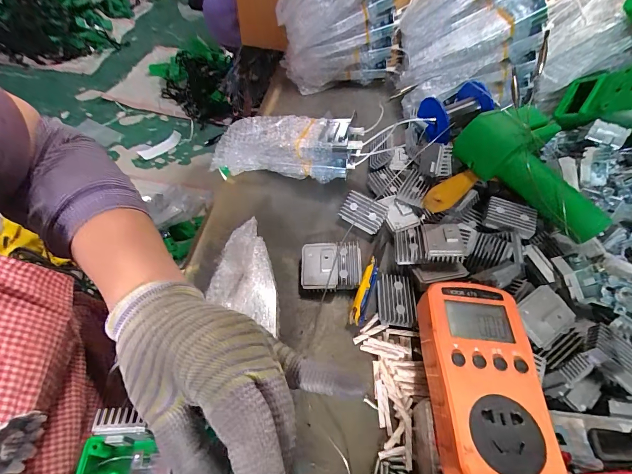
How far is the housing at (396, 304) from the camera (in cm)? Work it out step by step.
Edge pixels: (396, 274), (397, 327)
Real size ≈ 4.8 cm
Apparent size = √((397 − 396)² + (327 − 274)²) = 53 px
Focal length ≈ 320 px
Distance = focal length × real size ÷ apparent size = 320 × 4.8 ÷ 53 = 29.0 cm
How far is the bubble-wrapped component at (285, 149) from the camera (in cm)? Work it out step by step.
Edge pixels: (218, 140), (359, 150)
Real size ≈ 16.4 cm
Apparent size = √((359 − 218)² + (150 − 140)²) = 141 px
Distance = focal length × real size ÷ apparent size = 320 × 16.4 ÷ 141 = 37.2 cm
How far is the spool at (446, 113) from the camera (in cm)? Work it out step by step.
Edge pixels: (423, 134), (494, 102)
Real size ≈ 10.1 cm
Apparent size = √((494 − 423)² + (134 − 102)²) = 78 px
Distance = focal length × real size ÷ apparent size = 320 × 10.1 ÷ 78 = 41.4 cm
